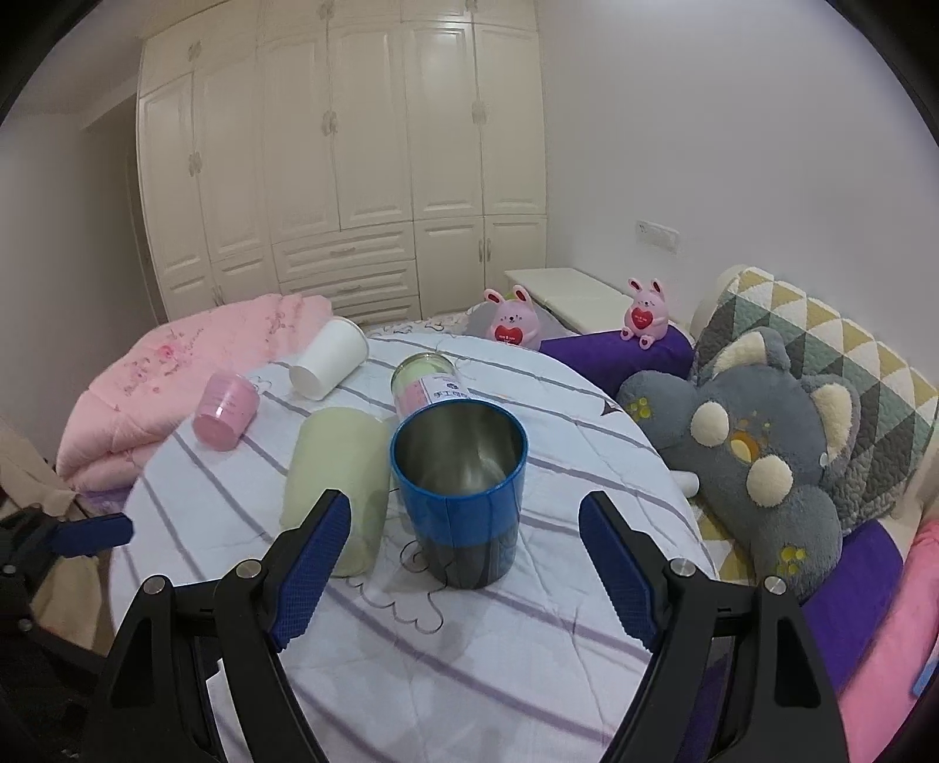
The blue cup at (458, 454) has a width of 0.057 m.
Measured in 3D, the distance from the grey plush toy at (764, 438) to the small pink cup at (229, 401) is 0.807 m.
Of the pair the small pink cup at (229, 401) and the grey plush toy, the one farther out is the grey plush toy.
